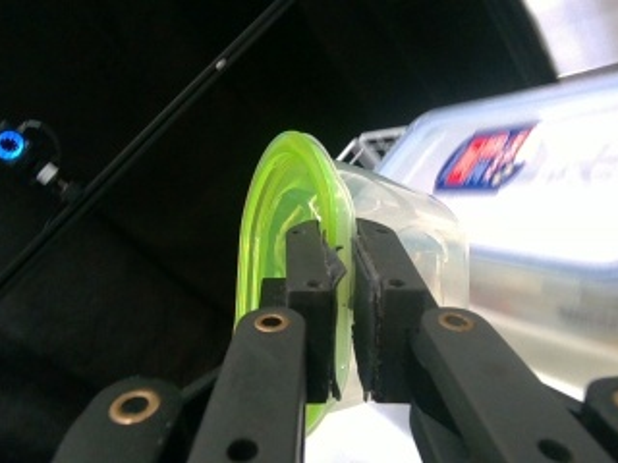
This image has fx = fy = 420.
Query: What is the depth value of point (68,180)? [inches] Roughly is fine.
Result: 40 in
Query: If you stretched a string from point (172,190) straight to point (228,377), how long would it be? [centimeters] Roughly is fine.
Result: 121 cm
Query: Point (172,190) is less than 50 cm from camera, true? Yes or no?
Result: no
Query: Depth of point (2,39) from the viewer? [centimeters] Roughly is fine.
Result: 92 cm
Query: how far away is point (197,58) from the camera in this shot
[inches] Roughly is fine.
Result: 45 in
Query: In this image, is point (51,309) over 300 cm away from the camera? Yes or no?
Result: no
